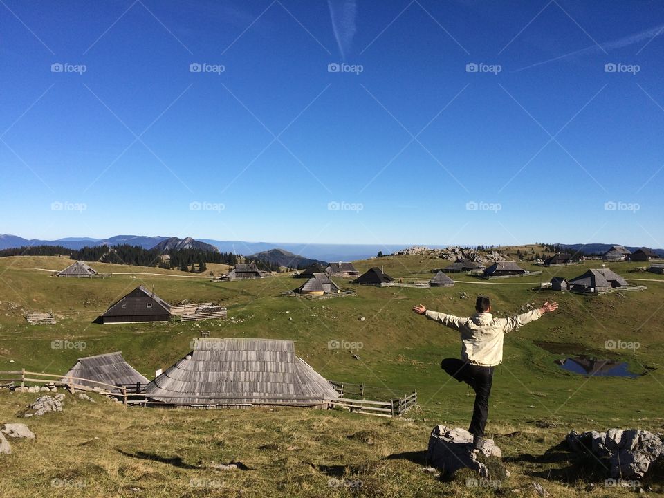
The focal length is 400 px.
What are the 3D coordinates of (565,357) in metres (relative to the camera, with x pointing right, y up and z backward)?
(29.61, -13.82, -50.34)

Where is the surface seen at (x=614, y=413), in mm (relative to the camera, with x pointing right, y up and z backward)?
(20847, -12120, -29281)

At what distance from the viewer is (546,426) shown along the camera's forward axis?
74.1 ft

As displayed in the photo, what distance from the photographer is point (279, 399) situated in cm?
2691

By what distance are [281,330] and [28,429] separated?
35473 millimetres

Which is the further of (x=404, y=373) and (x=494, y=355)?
(x=404, y=373)

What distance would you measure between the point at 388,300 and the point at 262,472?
59.9 m

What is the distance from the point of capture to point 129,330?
4825 cm

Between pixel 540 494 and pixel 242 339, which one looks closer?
pixel 540 494

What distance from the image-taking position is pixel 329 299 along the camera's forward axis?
2665 inches

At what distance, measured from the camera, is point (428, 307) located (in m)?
65.5

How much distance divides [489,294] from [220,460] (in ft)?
238

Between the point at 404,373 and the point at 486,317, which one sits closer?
the point at 486,317

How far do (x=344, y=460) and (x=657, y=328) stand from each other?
68.0 m

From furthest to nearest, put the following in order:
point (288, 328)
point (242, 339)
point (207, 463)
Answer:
point (288, 328) → point (242, 339) → point (207, 463)

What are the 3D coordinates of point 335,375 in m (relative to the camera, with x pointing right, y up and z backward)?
(0.39, -13.00, -40.88)

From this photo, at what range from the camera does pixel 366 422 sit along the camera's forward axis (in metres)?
22.8

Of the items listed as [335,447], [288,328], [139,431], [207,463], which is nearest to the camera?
[207,463]

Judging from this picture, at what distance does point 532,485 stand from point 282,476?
21.1 feet

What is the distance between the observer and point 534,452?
1416 cm

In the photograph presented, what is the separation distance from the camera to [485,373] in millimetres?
8562

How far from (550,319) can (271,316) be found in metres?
45.2

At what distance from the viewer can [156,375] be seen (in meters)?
29.4
